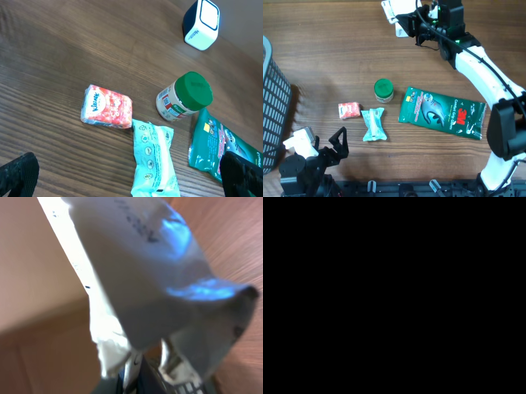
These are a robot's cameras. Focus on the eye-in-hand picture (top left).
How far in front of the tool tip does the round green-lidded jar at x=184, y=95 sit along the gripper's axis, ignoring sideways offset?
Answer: Approx. 18.8 centimetres.
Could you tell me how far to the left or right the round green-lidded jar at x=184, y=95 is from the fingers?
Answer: 8.8 centimetres to the right.
